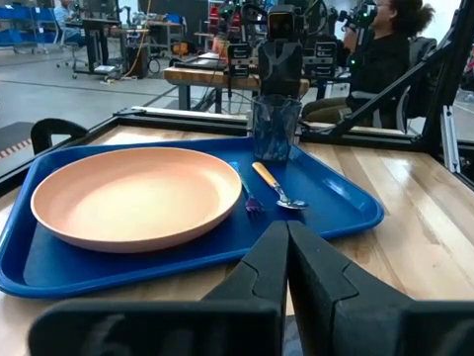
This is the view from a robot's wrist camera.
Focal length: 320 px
Would the peach plate seen at <133, 201> get closer to the centre if the camera's view shifted left?
Answer:
yes
Which direction of camera yaw, right or left, would take the peach plate seen at <133, 201> farther from the middle of the image?
Answer:
right
Would the blue tray seen at <41, 268> appear on the right or left if this photo were shown mirrored?
Answer:
right
Does the blue tray seen at <41, 268> appear somewhere other than right of the photo's centre?
Answer:
yes
